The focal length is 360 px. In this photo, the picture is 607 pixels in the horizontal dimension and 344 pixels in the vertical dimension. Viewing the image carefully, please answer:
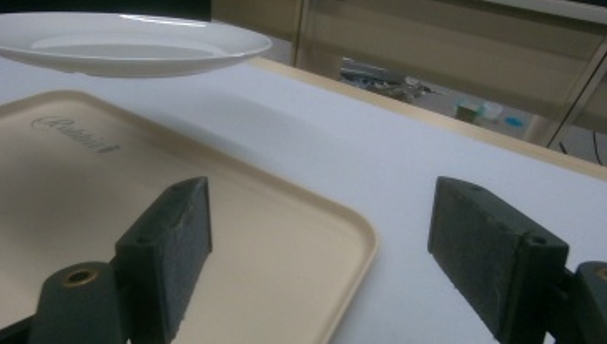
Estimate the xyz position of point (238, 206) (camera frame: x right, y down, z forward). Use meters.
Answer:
(-0.051, 0.027, 0.280)

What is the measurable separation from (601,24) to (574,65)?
13.8 centimetres

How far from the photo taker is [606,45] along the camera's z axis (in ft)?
4.09

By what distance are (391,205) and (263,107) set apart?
0.20 meters

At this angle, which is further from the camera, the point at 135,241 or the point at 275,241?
the point at 275,241

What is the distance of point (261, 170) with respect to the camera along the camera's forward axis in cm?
30.8

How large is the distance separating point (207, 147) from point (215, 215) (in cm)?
8.5

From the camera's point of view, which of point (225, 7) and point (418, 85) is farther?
point (418, 85)

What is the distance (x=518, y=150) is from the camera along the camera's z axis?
526 millimetres

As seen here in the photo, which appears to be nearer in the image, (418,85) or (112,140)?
(112,140)

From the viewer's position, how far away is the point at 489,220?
3.07 inches

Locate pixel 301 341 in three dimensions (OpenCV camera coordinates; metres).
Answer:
(-0.001, 0.094, 0.198)

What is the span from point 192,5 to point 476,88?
1128 mm

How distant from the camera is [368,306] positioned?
0.23 m

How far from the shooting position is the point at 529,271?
0.226 ft

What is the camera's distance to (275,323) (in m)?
0.20

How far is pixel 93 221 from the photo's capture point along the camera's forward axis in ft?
0.81

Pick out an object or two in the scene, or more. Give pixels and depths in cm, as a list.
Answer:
- plate [118,44]: 31.8 cm
